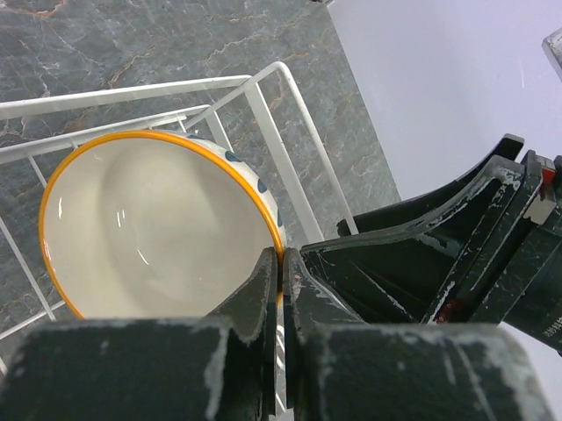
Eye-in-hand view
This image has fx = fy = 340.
How far is it from the bowl at (150, 228) over to point (457, 76)?
A: 56 cm
B: 98 cm
-> A
Does the bowl at (150, 228) or point (501, 239) sit farther from the camera?
A: the bowl at (150, 228)
B: point (501, 239)
-> A
Work out how far point (8, 132) is from the camera's viewpoint.
A: 22 cm
B: 45 cm
-> A
distance camera point (97, 46)
A: 9 cm
B: 16 cm
C: 28 cm
-> C
Point (457, 76) — depth?
A: 12 cm
B: 55 cm
C: 25 cm
-> B
Please compare point (447, 198) and point (103, 72) and say which is nearer to the camera.
A: point (447, 198)
B: point (103, 72)
-> A
How far from the camera would you say point (414, 257) is?
A: 51 cm
B: 94 cm
C: 28 cm
D: 15 cm
-> D
Can you measure point (97, 46) to point (501, 239)?
A: 55 cm
B: 32 cm
-> B
